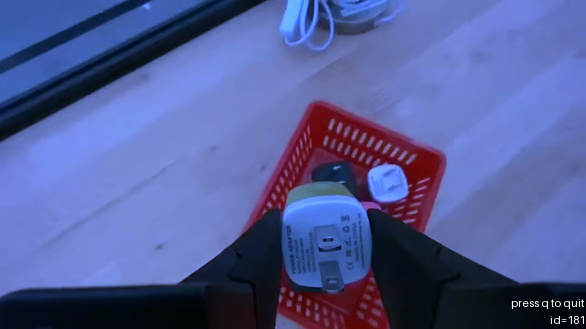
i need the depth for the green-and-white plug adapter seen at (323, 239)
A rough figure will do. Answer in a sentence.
From the lens, the green-and-white plug adapter seen at (323, 239) is about 9 cm away.
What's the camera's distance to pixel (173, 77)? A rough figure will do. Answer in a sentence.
Seen from the camera, pixel (173, 77) lies at a depth of 30 cm.
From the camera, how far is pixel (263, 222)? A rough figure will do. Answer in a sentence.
The depth of pixel (263, 222) is 9 cm.
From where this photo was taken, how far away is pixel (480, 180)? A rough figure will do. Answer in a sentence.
From the lens, pixel (480, 180) is about 28 cm away.
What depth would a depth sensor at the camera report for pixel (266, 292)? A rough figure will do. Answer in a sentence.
The distance between the camera and pixel (266, 292) comes out to 7 cm.
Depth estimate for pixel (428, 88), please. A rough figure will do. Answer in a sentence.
Measured from the camera, pixel (428, 88) is 31 cm away.
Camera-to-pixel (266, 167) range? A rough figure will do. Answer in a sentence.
Pixel (266, 167) lies at roughly 27 cm from the camera.
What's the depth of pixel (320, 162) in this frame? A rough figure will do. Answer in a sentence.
Pixel (320, 162) has a depth from the camera of 27 cm.
